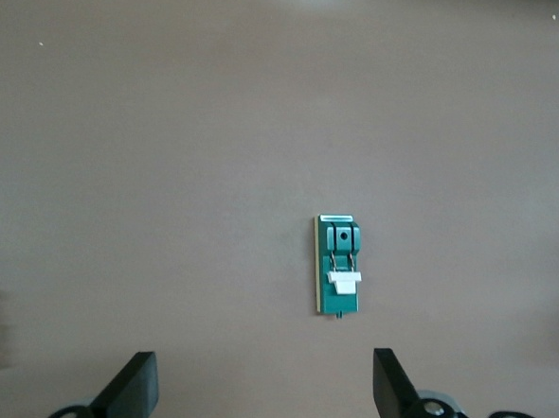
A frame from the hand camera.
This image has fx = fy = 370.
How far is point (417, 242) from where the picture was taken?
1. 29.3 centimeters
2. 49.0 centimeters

2.

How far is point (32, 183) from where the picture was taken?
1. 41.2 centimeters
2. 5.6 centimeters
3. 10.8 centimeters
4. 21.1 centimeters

1.

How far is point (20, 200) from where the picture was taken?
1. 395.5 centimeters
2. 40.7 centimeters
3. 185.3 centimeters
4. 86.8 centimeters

2.

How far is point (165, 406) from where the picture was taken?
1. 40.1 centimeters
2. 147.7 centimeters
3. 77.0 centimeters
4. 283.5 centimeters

1.

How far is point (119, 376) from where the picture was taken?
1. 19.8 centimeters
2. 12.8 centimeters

2.

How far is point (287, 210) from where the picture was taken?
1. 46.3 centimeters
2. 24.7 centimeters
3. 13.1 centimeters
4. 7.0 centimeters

1.

